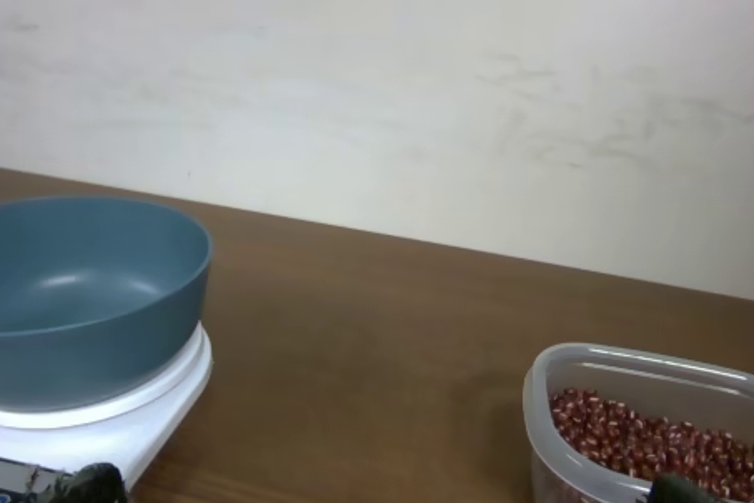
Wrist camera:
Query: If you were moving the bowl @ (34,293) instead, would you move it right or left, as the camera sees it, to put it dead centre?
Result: right
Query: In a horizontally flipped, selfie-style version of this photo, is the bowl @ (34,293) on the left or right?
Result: right
